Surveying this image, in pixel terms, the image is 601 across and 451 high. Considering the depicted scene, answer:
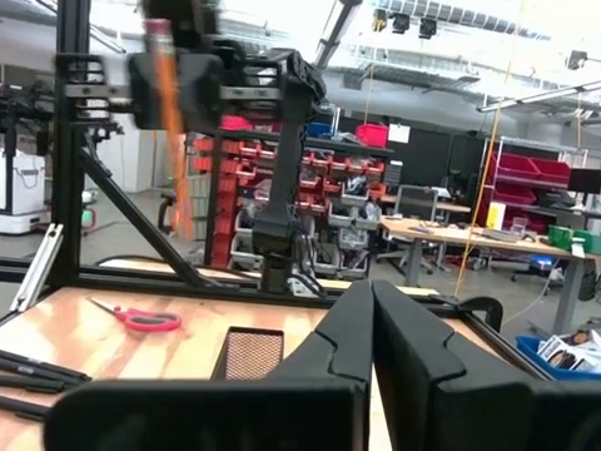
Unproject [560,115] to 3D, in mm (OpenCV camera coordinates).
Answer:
(3247, -1370, 4812)

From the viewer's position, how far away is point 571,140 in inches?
189.69

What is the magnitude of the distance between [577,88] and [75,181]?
5.440 metres

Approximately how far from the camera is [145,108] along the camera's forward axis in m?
0.319

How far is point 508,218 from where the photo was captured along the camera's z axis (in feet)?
10.765

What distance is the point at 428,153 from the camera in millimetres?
4452

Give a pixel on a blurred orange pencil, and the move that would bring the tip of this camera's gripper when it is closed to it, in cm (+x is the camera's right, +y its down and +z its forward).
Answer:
(167, 119), offset (-12.0, -10.1, 21.2)

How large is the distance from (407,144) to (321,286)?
4.004 m

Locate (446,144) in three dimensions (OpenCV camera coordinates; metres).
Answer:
(1.654, -0.913, 4.471)

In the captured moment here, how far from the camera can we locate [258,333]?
0.389 metres

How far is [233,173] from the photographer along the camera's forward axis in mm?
2476

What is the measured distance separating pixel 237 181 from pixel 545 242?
6.604 feet

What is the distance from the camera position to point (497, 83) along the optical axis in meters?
4.750

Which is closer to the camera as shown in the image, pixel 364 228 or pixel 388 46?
pixel 364 228

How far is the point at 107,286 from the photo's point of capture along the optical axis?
2.310 ft

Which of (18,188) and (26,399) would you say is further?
(18,188)

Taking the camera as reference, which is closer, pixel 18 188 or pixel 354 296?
pixel 354 296

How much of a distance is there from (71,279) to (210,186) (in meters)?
1.831
